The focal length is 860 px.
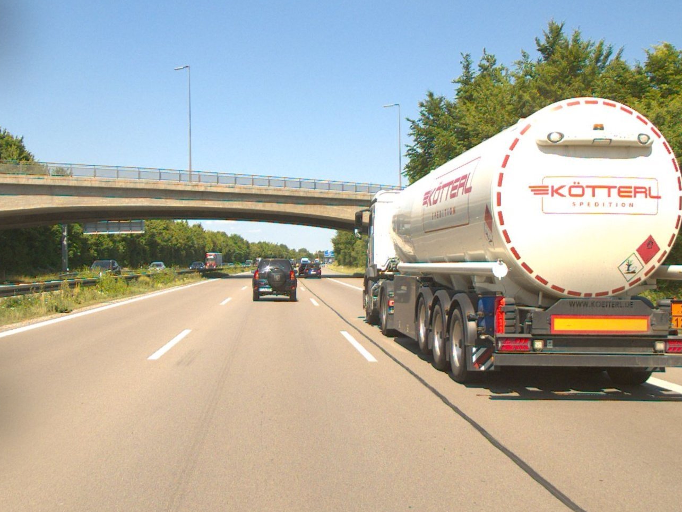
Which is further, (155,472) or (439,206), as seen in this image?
(439,206)

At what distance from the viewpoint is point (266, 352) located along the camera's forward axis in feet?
48.6

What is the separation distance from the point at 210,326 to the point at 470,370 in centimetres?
1051

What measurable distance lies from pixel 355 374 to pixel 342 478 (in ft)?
19.4

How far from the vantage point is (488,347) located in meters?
9.91

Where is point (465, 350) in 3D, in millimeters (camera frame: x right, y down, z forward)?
(1610, 1165, 11225)

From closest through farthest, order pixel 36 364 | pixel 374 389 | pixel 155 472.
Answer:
1. pixel 155 472
2. pixel 374 389
3. pixel 36 364

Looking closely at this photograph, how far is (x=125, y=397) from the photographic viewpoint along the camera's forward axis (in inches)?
381

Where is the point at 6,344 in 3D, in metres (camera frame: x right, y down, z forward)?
(-6.26, 1.58, 15.73)

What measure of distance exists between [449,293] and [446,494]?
7.23 m

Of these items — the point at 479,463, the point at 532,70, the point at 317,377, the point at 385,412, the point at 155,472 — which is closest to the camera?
the point at 155,472

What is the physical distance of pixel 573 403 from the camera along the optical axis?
9.74 metres

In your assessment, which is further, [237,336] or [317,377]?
[237,336]

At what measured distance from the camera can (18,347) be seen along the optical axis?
596 inches

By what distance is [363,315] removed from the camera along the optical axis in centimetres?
2577

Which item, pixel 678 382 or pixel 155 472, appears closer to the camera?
pixel 155 472

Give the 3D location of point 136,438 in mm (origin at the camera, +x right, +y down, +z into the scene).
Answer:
(-1805, 1533, 7472)

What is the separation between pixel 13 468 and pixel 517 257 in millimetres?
5945

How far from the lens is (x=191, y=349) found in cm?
1503

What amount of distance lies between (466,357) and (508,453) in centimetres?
397

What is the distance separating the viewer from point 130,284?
4519cm

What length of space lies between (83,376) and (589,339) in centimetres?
651

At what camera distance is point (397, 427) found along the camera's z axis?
26.7 ft
